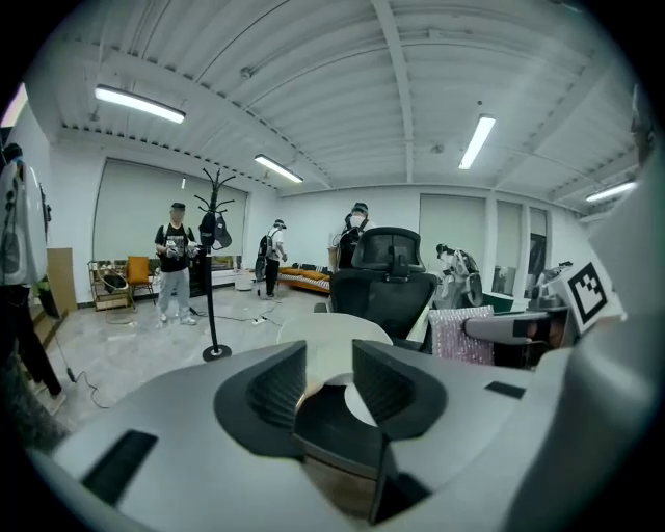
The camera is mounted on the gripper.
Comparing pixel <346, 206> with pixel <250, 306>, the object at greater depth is pixel <346, 206>.
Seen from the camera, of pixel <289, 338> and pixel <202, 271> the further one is pixel <202, 271>.
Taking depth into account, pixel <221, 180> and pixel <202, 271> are 223 centimetres apart.
